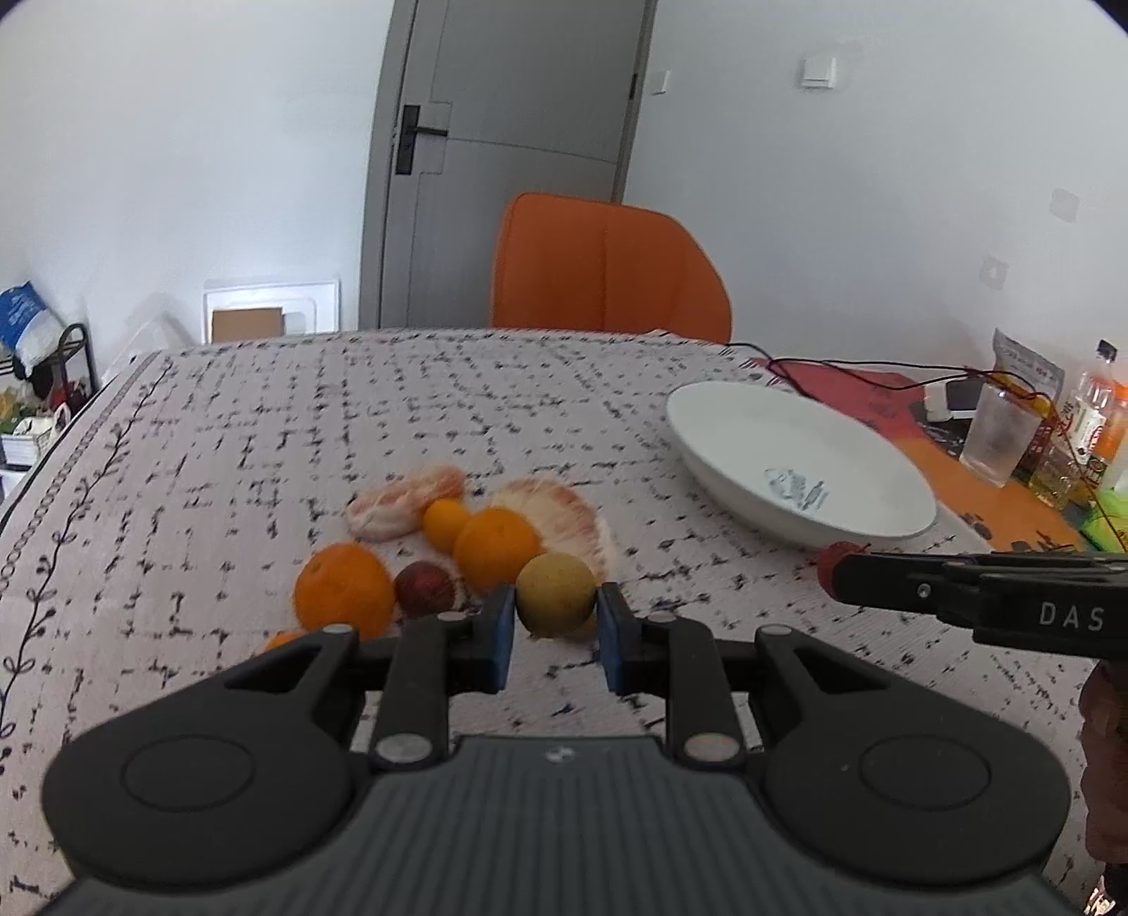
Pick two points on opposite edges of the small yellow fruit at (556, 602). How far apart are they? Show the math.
Real size ~ 2.3 cm
Edge pixels: (556, 553), (556, 635)
Size in pixels = 635 - 553 = 82 px
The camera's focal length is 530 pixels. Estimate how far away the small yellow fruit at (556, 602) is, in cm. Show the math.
Depth = focal length * real size / size in pixels = 530 * 2.3 / 82 = 14.9 cm
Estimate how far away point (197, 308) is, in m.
1.338
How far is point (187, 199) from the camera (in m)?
1.148
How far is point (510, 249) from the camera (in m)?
0.709
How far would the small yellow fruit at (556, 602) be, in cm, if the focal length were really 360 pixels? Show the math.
Depth = focal length * real size / size in pixels = 360 * 2.3 / 82 = 10.1 cm
